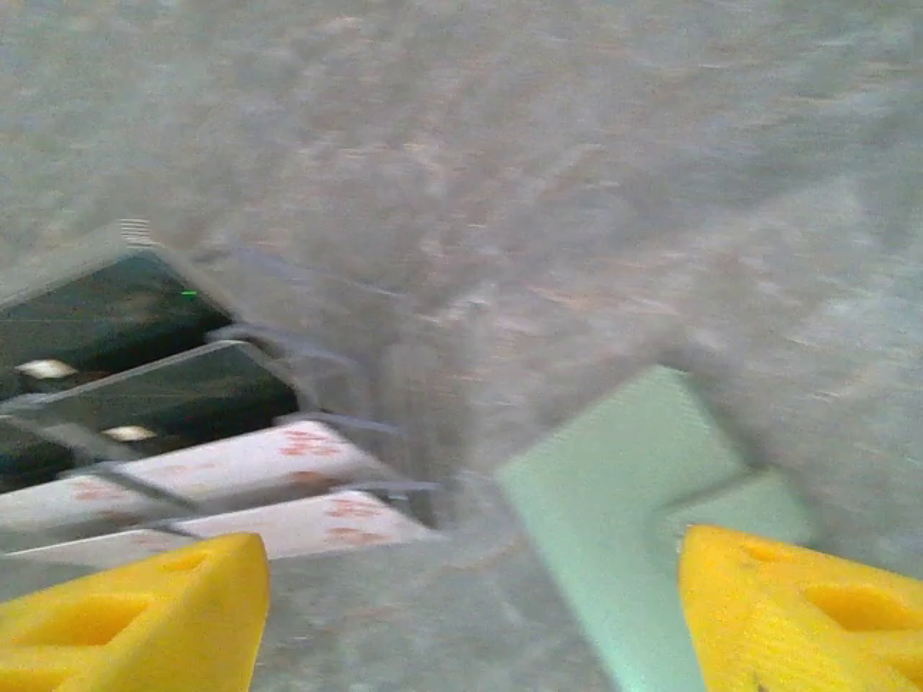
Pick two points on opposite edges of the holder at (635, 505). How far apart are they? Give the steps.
Physical span ≈ 8.0 cm
Edges: (568, 602), (761, 472)
Apparent span = √((761 - 568)² + (602 - 472)²) = 233 px
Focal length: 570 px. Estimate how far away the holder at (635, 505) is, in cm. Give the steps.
Distance from the camera = focal length · physical span / apparent span = 570 · 8.0 / 233 = 19.6 cm
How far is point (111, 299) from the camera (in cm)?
15.1
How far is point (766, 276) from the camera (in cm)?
19.3
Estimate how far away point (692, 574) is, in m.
0.088
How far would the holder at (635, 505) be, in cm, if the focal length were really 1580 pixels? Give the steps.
Distance from the camera = focal length · physical span / apparent span = 1580 · 8.0 / 233 = 54.2 cm
